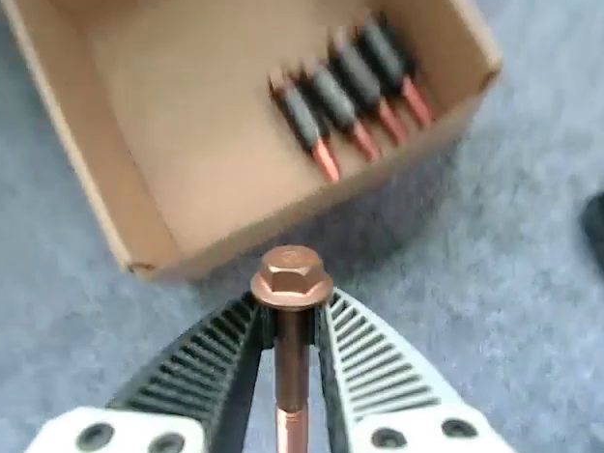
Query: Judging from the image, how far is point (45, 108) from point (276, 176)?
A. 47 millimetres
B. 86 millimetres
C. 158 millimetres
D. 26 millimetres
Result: C
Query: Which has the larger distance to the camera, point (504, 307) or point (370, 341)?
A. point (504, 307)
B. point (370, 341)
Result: A
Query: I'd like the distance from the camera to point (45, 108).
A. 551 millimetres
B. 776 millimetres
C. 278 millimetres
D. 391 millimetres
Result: C
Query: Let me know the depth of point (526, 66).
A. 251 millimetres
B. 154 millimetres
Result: A
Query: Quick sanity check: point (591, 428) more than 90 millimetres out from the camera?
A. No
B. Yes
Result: B
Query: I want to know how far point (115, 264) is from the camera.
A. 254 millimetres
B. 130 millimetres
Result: A
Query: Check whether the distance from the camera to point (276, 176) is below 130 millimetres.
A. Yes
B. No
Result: B
